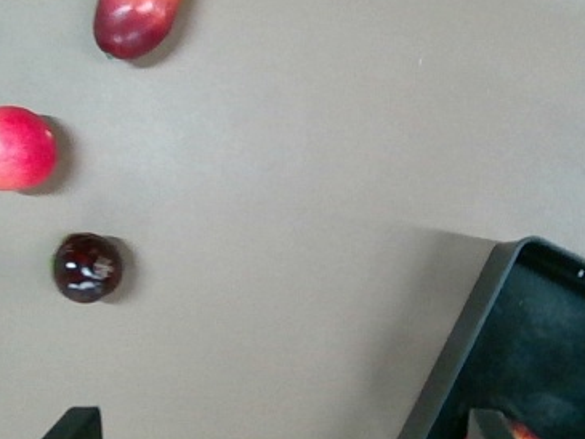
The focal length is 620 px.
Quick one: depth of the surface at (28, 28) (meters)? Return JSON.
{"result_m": 0.588}
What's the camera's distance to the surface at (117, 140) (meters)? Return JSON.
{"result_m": 0.583}
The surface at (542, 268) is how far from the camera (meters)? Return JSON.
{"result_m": 0.546}
